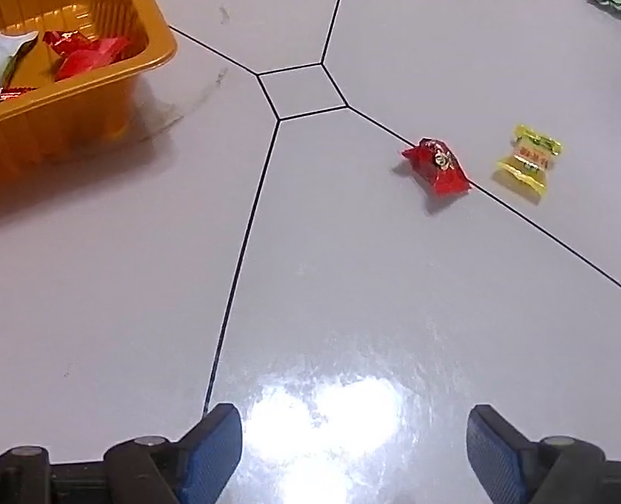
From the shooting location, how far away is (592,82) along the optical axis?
39.3cm

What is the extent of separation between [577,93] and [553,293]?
190mm

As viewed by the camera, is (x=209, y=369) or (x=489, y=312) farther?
(x=489, y=312)

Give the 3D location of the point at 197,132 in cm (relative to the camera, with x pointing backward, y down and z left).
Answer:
(-32.3, -7.0, 6.7)

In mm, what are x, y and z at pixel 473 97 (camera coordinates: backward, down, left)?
(-362, -106, -109)

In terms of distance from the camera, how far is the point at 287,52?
371 mm

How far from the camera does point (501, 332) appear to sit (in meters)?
0.267

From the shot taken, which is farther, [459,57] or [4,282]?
[459,57]

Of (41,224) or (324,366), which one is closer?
(324,366)

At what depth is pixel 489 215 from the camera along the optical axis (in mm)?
307

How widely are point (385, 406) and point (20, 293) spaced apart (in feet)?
0.613

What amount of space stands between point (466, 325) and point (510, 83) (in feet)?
0.670

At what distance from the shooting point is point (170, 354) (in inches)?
9.77

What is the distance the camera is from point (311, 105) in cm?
34.3

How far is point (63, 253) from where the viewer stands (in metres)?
0.272

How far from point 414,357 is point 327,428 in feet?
0.178

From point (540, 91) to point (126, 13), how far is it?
0.287 metres

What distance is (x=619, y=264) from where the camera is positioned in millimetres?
297

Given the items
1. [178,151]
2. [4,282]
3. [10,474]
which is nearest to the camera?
[10,474]

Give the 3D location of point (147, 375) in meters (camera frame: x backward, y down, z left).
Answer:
(-0.242, 0.054, 0.074)

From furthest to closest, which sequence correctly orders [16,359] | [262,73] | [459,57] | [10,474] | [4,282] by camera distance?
[459,57] → [262,73] → [4,282] → [16,359] → [10,474]

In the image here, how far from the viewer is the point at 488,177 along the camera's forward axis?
32.3 cm

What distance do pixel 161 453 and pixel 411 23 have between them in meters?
0.387
